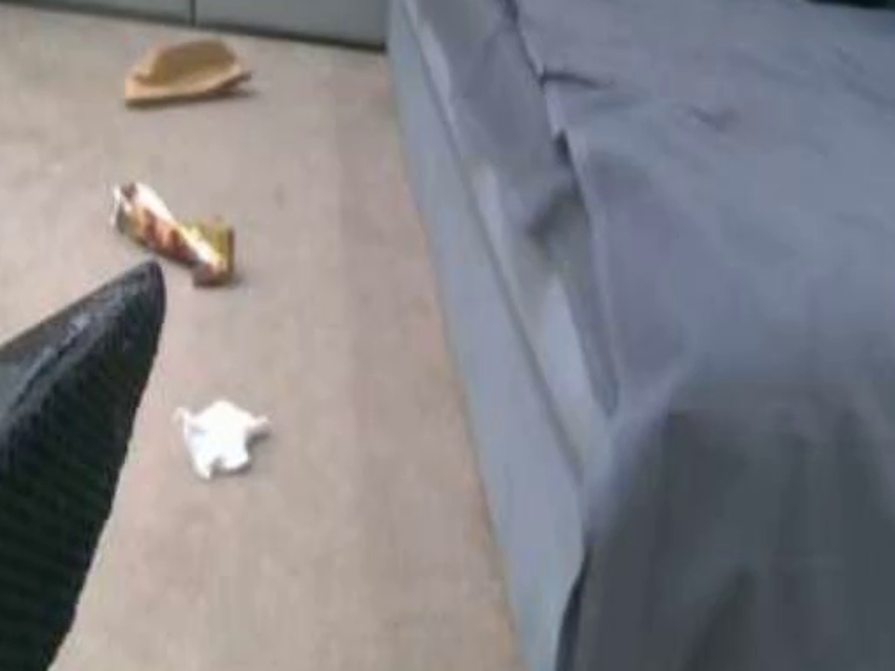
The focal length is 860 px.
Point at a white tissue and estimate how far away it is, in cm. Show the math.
Location: (218, 432)
Opposite edges: (187, 446), (267, 424)
Apparent span = √((267 − 187)² + (446 − 424)²) = 83 px
Real span ≈ 7.3 cm
Depth = focal length × real span ÷ apparent span = 860 × 7.3 ÷ 83 = 75.6 cm
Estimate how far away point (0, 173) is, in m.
1.131
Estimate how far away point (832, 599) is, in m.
0.425
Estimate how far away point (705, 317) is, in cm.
41.1
